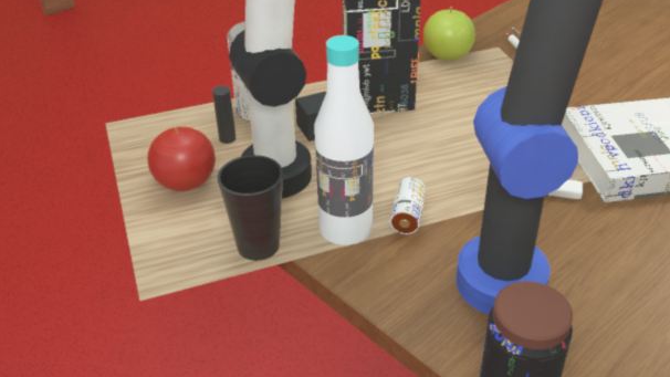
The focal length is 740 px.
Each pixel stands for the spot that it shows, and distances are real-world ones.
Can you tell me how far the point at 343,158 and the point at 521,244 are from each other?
0.192 meters

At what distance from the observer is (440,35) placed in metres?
1.077

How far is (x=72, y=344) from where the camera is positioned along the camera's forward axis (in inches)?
65.53

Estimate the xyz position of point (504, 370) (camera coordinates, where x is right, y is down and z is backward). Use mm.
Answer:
(140, 150, -614)

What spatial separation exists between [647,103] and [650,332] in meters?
0.366

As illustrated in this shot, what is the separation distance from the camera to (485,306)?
725 millimetres

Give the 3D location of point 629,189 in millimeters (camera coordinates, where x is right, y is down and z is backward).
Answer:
(343, 1, -853)

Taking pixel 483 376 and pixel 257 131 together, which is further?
pixel 257 131

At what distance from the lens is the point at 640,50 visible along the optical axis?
44.76 inches

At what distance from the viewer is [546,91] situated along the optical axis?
1.920 ft

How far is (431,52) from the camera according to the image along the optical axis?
1107 millimetres

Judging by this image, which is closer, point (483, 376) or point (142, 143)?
point (483, 376)

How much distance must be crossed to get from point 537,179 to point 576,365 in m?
0.187

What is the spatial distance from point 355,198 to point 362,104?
10.5 centimetres

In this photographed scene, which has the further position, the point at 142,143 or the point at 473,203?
the point at 142,143

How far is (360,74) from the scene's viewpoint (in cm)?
97.1

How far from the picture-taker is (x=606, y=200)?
85.9 centimetres

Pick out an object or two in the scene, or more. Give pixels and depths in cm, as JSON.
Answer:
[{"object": "bottle", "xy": [344, 149], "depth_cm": 73.4}, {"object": "battery", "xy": [408, 206], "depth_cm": 81.3}, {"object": "cylinder", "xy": [223, 114], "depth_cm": 93.8}, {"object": "jar", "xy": [525, 347], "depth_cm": 58.9}]
